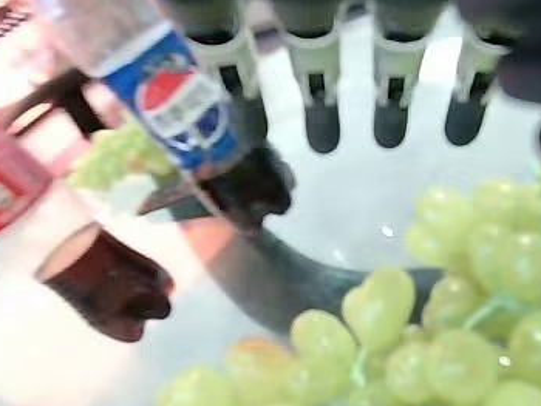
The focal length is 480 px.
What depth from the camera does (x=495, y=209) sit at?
0.200m

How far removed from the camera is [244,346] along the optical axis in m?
0.200

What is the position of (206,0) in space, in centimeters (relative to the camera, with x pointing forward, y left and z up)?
(10.1, 1.2, 3.8)

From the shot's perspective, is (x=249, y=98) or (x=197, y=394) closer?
(x=249, y=98)

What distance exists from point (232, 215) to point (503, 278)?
8.70 inches

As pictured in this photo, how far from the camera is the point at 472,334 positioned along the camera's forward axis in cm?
16.0

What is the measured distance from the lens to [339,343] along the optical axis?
0.189 meters

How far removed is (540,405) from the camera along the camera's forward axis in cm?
12.6

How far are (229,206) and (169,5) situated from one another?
0.252 meters

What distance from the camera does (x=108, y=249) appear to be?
32.6cm

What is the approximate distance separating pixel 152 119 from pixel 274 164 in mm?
82

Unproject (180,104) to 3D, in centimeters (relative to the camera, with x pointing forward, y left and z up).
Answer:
(31.7, 5.3, 5.9)

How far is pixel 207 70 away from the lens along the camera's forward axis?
0.467ft

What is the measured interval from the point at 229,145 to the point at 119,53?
80mm

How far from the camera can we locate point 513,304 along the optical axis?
0.171m

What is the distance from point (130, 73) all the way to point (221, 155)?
2.76 inches

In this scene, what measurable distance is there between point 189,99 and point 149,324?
5.90 inches

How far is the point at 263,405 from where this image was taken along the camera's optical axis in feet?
0.611

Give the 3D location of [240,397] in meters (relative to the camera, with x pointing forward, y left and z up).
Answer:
(0.191, 0.012, -0.078)
